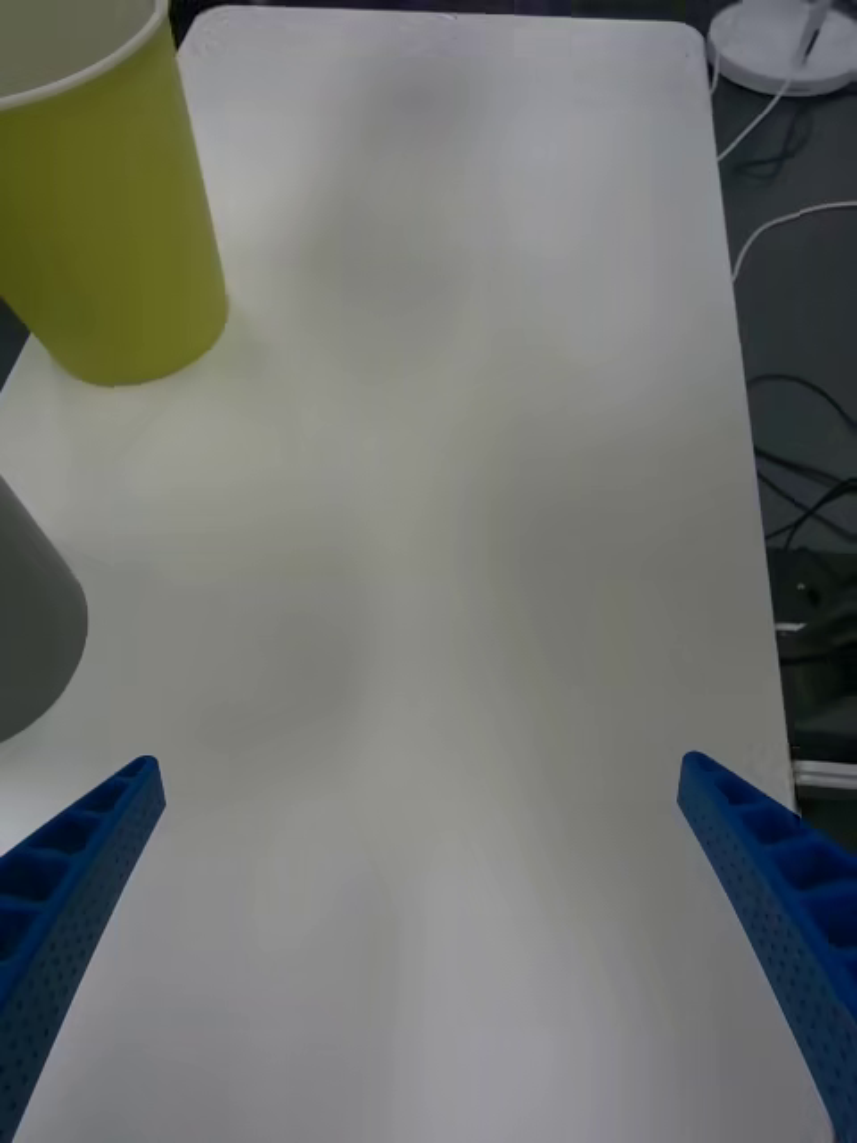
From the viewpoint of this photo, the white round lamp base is 205.0 centimetres away.
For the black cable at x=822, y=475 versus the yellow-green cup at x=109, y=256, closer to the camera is the yellow-green cup.
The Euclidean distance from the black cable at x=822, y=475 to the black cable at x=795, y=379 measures 25.9 centimetres.
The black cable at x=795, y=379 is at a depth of 152.8 centimetres.
